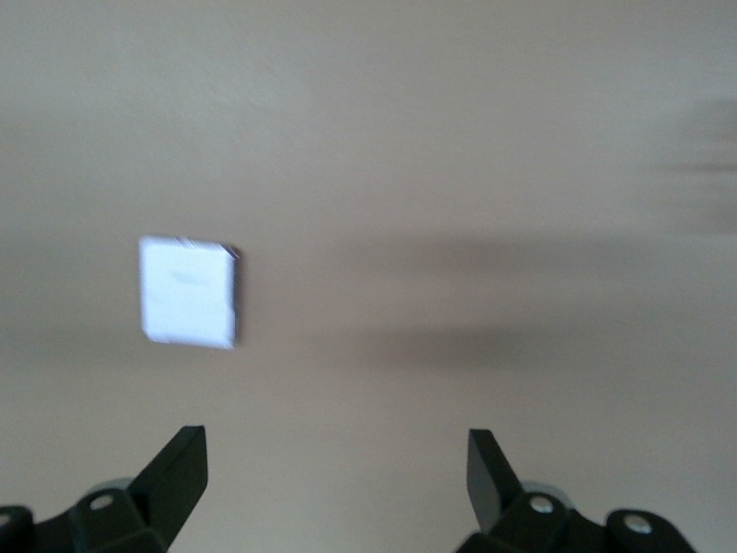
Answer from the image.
Prompt: How deep is the small white tag relative to the fingertips, in the gripper's pointing direction, in millimeters?
Response: 215

Prompt: Before grasping, in my camera's picture, do I need to go up or down to point straight at the small white tag?
Response: up

Prompt: How far to the left or right of where the gripper is pointing is the small white tag, in millimeters?
Response: left: 140

